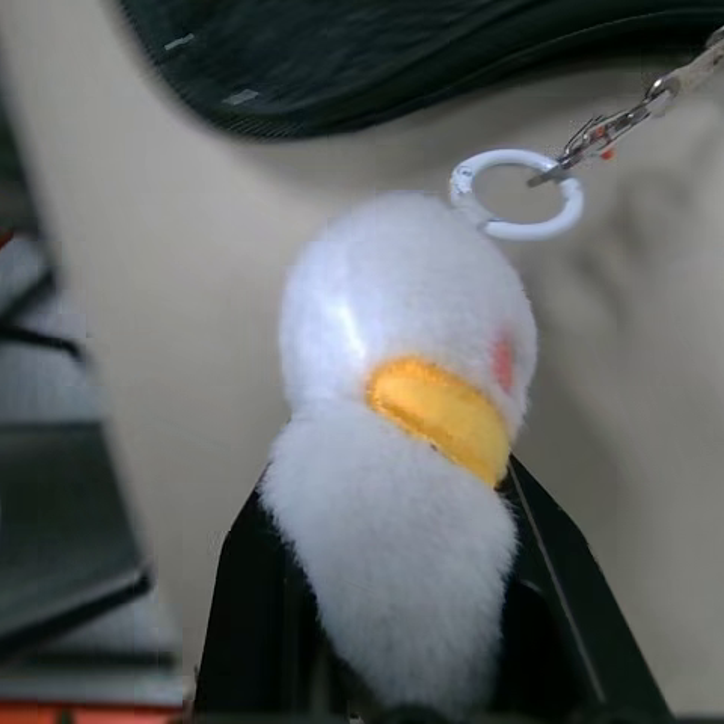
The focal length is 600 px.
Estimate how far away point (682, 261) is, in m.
0.122
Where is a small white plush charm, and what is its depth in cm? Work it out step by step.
Position in the image: (409, 325)
Endpoints: (279, 437), (506, 463)
Size in pixels = √((506 - 279)² + (463 - 437)²) = 228 px
Actual size ≈ 2.6 cm
Depth = focal length · actual size / size in pixels = 600 · 2.6 / 228 = 6.8 cm
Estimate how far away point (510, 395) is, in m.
0.071
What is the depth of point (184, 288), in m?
0.138
